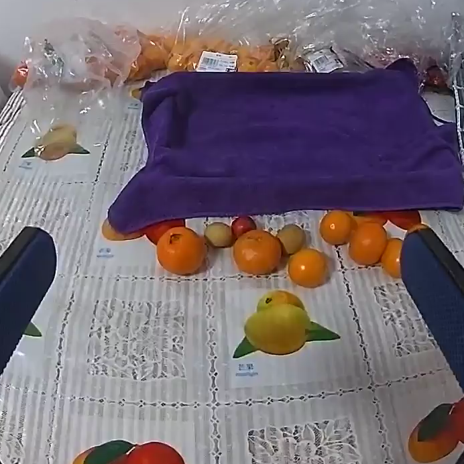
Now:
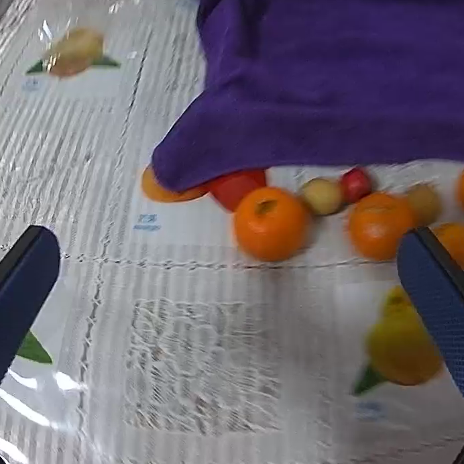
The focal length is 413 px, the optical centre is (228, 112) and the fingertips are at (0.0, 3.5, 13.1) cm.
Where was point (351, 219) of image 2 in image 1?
[235, 248]
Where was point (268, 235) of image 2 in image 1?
[176, 256]
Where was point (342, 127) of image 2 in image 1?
[234, 189]
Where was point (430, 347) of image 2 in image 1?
[294, 330]
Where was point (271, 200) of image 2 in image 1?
[177, 234]
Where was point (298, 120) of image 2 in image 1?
[204, 186]
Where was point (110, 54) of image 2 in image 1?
[82, 144]
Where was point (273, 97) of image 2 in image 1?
[188, 172]
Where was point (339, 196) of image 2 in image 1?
[229, 234]
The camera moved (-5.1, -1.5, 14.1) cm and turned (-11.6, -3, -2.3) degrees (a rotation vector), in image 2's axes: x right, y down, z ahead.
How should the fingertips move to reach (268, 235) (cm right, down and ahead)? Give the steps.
Same point in image 1: (176, 256)
Lens distortion: too large to triangulate
Depth ~ 21.5 cm
Right of the camera ~ 2.1 cm
Down from the camera ~ 6.6 cm
From the fingertips = (right, down, depth) - fingertips = (2.1, 6.6, 21.5) - (0.0, 3.5, 13.1) = (2.1, 3.1, 8.4) cm
Between the fingers? no
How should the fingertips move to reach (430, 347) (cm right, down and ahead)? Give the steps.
Same point in image 1: (294, 330)
Lens distortion: too large to triangulate
Depth ~ 18.4 cm
Right of the camera ~ 11.3 cm
Down from the camera ~ 13.2 cm
From the fingertips = (right, down, depth) - fingertips = (11.3, 13.2, 18.4) - (0.0, 3.5, 13.1) = (11.3, 9.7, 5.3) cm
Between the fingers? no
